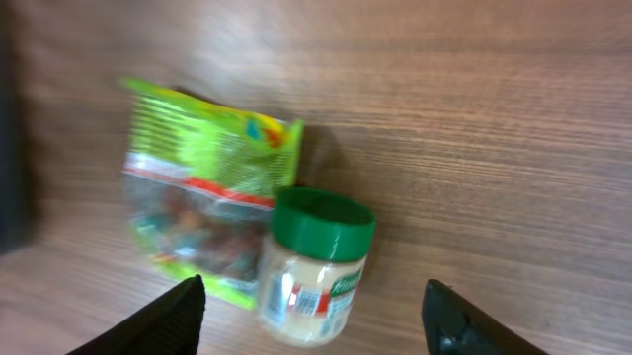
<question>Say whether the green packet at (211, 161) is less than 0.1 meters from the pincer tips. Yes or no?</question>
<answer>no</answer>
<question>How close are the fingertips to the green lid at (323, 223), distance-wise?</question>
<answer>The gap is 83 millimeters.</answer>
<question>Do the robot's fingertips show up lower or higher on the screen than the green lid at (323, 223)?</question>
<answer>In the camera image, the robot's fingertips appear lower than the green lid at (323, 223).</answer>
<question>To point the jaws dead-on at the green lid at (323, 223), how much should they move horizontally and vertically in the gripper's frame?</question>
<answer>Move 5 millimeters right and 26 millimeters down.</answer>
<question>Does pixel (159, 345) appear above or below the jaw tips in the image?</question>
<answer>Pixel (159, 345) appears below the jaw tips in the image.</answer>
